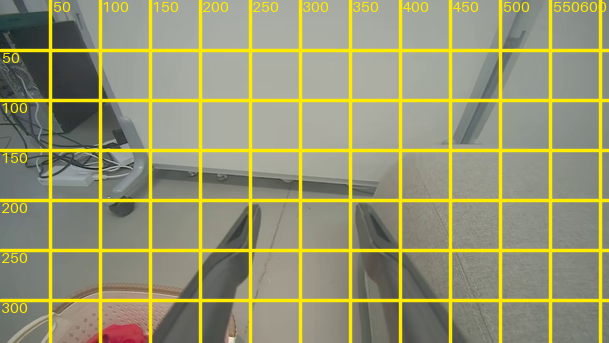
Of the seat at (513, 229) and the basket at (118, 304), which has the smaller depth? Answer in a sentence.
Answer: That's the seat.
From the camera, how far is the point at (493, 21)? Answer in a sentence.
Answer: It's 47.1 centimetres away.
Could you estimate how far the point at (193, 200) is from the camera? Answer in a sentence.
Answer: Its depth is about 77.9 centimetres.
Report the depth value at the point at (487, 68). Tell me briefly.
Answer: Somewhere near 52.7 centimetres.
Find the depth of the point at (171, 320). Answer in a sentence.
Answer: I'd estimate 5.8 centimetres.
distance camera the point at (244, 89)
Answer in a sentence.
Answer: The point at (244, 89) sits about 61.1 centimetres away.
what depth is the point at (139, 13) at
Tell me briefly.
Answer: Approximately 51.6 centimetres.
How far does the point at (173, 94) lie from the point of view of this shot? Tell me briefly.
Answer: Depth: 63.5 centimetres.
